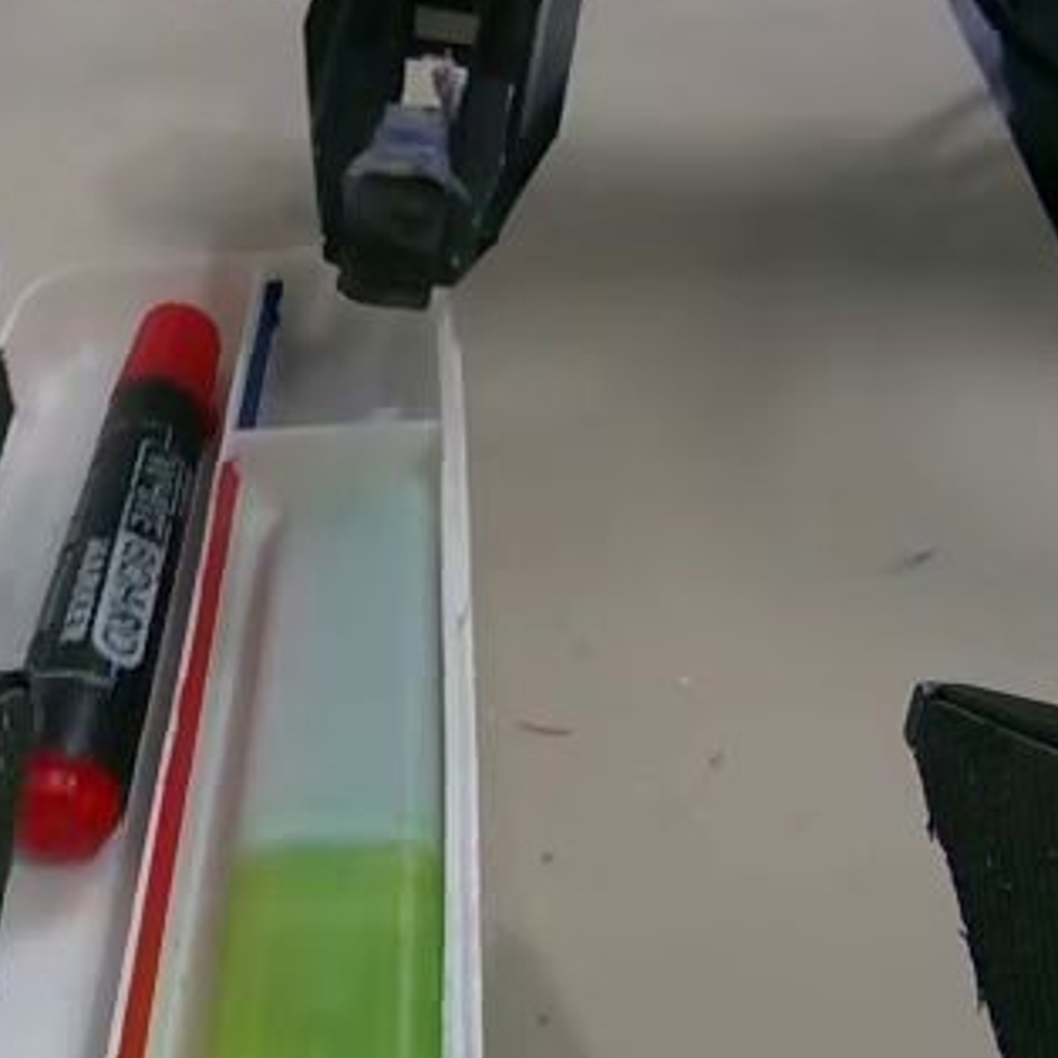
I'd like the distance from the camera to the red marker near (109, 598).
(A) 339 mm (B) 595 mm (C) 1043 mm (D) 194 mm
(D) 194 mm
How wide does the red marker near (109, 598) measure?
16 mm
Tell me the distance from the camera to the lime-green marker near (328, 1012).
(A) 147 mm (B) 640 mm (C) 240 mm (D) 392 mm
(A) 147 mm
